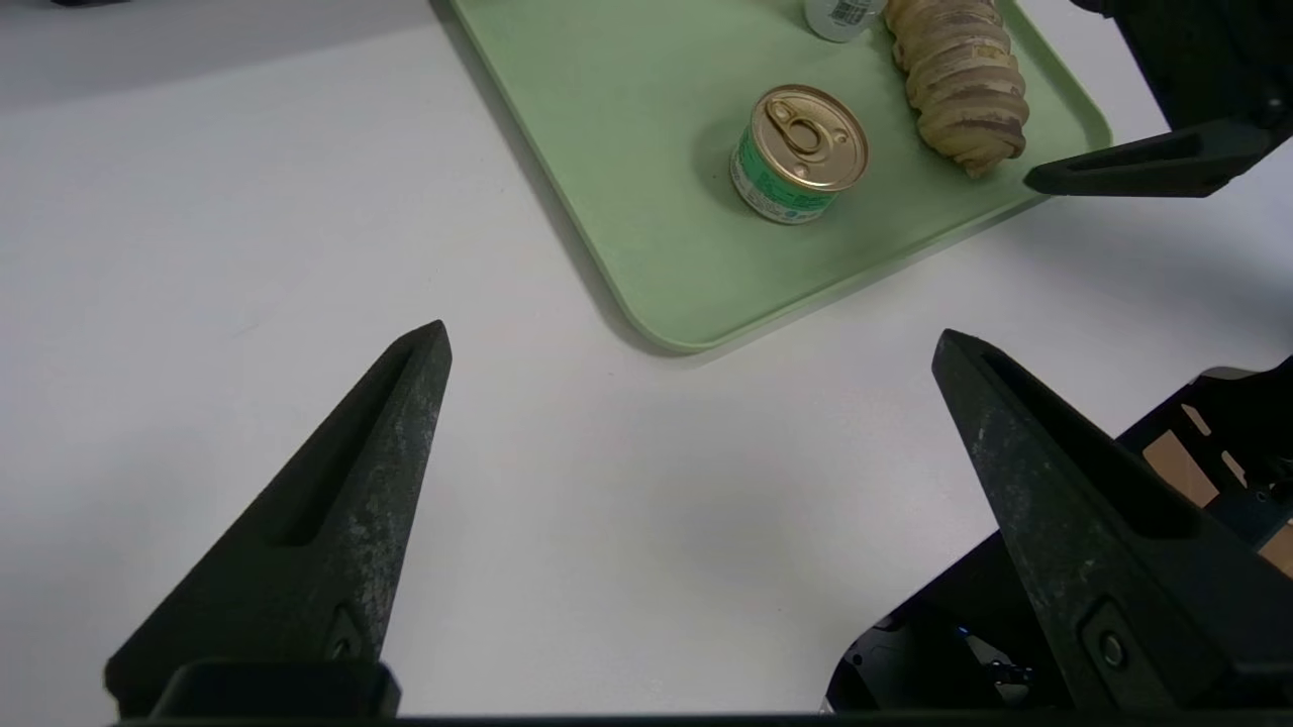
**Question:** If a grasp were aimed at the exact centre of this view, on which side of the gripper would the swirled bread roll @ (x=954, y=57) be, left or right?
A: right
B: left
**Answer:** A: right

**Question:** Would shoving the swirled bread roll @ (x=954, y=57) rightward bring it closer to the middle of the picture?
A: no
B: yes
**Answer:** A: no

